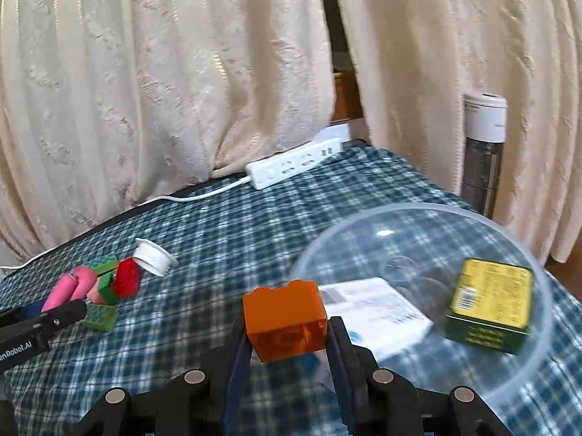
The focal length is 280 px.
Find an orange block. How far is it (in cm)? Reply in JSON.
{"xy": [285, 320], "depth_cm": 10.2}
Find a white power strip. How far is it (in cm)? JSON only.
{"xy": [273, 169], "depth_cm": 46.4}
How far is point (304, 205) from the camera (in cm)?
39.3
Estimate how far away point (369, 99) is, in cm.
48.9
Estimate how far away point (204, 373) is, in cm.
8.0
